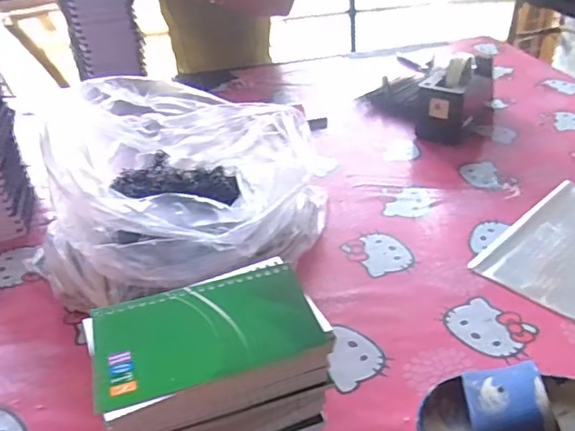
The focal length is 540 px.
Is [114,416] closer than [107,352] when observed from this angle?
Yes

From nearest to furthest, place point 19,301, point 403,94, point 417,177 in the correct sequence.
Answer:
point 19,301 → point 417,177 → point 403,94

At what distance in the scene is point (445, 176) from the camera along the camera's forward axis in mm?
795

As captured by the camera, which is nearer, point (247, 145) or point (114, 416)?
point (114, 416)

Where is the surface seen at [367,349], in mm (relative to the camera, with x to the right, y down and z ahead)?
(78, 131, 529)

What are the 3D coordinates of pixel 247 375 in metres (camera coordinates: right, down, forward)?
(-0.023, 0.091, 0.311)

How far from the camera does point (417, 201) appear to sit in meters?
0.742

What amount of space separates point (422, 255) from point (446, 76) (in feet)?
1.204

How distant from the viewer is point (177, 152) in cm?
69.9

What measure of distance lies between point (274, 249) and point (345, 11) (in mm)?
1477

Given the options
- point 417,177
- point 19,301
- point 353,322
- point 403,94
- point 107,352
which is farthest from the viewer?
point 403,94

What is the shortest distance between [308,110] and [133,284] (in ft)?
1.955

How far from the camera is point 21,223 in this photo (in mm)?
724

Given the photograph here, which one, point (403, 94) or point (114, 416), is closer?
point (114, 416)

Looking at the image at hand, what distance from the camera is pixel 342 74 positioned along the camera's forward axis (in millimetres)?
1179

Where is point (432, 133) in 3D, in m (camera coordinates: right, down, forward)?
(0.238, -0.134, 0.876)

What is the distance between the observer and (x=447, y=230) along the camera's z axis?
0.686m

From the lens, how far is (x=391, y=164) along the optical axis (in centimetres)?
84.5

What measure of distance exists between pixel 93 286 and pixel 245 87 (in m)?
0.689

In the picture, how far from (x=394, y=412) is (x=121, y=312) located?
0.843 ft

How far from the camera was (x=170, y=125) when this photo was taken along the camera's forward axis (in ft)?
2.248

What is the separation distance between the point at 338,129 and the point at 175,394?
0.721 metres

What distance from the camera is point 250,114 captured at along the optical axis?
0.638 m
